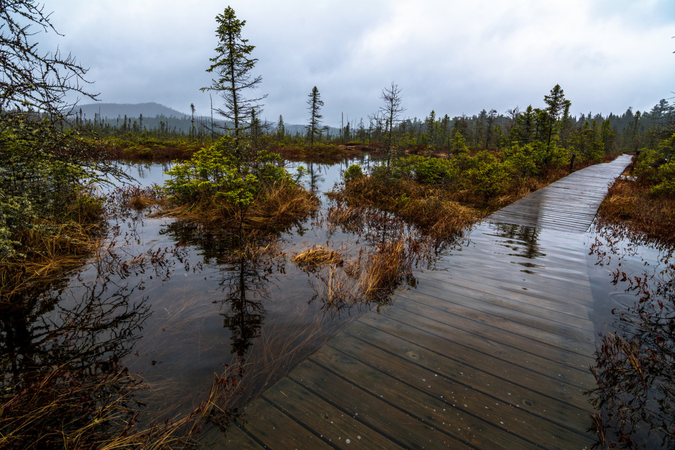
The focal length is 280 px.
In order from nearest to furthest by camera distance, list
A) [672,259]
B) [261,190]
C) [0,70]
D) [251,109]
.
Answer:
[0,70], [672,259], [261,190], [251,109]

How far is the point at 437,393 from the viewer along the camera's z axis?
242 centimetres

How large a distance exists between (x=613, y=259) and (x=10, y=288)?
451 inches

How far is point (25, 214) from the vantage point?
4.29 m

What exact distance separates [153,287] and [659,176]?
23.6 m

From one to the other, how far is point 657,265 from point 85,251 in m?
12.4

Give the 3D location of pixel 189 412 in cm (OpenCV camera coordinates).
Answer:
(-144, 181, 271)

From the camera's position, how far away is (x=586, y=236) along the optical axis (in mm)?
7379

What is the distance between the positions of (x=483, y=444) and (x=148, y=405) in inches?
117

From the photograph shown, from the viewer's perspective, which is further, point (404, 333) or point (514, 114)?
point (514, 114)

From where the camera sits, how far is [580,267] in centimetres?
519

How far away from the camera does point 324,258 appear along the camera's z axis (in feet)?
21.0

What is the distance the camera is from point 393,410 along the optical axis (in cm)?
225

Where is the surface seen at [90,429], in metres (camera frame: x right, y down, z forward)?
(-2.04, 1.69, 2.31)

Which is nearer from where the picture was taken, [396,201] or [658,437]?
[658,437]

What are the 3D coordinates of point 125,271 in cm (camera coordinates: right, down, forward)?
(-428, 95, 564)

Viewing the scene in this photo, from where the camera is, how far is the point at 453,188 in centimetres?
1329

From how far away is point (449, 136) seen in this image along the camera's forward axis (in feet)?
135

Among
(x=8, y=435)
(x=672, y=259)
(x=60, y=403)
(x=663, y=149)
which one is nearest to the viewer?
(x=8, y=435)

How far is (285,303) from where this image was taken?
4.68m

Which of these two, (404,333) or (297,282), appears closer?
(404,333)

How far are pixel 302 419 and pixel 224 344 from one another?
1943mm

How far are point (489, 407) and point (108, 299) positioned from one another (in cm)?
557
